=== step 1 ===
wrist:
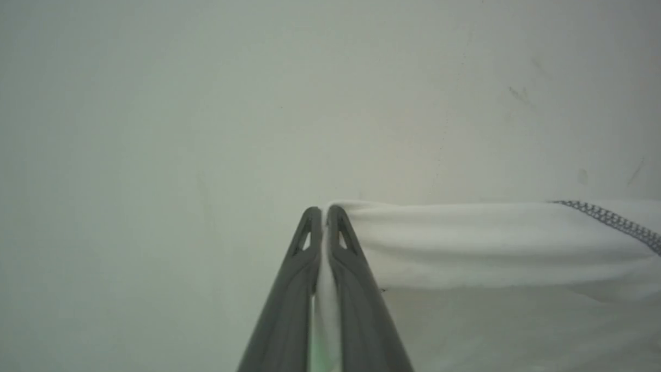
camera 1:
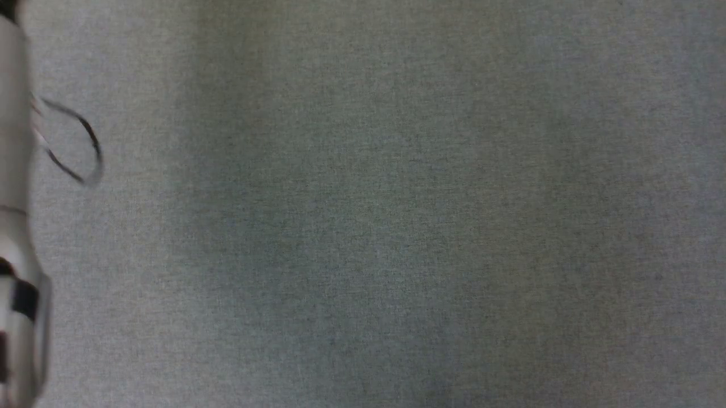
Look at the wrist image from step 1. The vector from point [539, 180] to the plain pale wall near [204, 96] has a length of 292 mm.
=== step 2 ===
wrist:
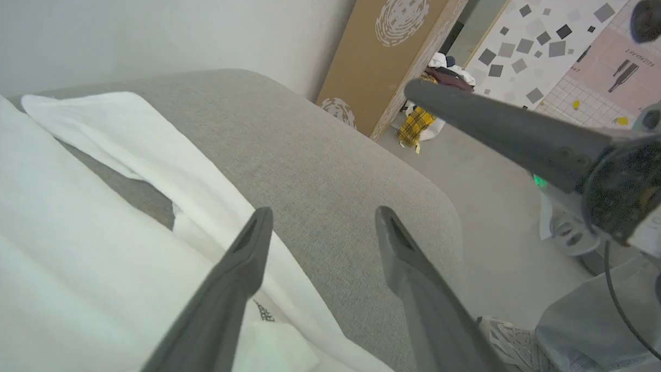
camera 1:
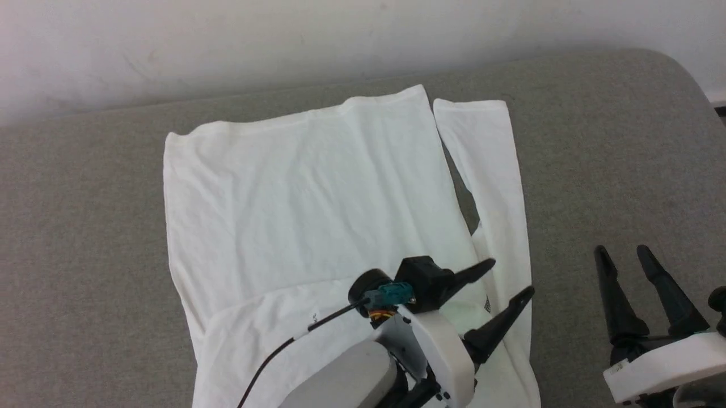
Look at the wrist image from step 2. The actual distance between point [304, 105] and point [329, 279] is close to 299 mm.
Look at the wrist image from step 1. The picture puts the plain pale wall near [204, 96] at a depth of 229 mm.
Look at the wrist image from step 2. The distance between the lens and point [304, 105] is 430 mm.
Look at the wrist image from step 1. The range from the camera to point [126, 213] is 223 mm.
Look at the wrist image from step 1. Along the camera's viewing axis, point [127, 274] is 248 mm out.
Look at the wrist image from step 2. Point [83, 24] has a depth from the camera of 347 mm.
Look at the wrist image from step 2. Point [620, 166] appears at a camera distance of 94 mm.
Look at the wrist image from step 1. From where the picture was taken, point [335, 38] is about 248 mm away.
